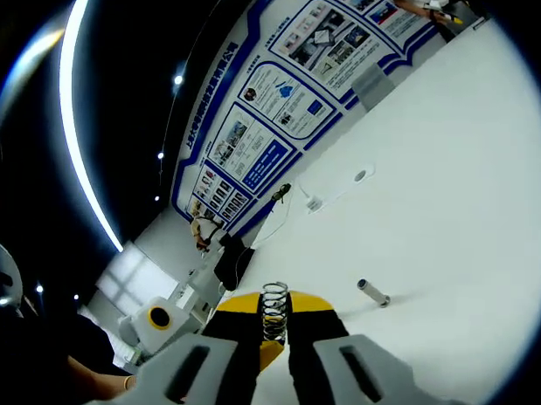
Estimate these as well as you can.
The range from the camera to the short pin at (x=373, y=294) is 0.16 meters.
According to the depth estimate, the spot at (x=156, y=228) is 4.20 meters from the camera.
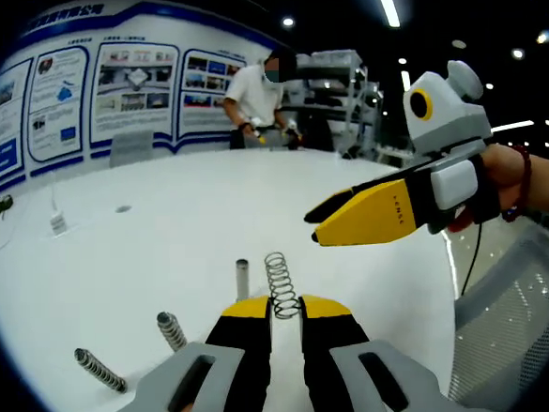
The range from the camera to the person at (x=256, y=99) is 1.36 meters.
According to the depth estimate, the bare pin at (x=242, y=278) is 0.17 meters from the camera.
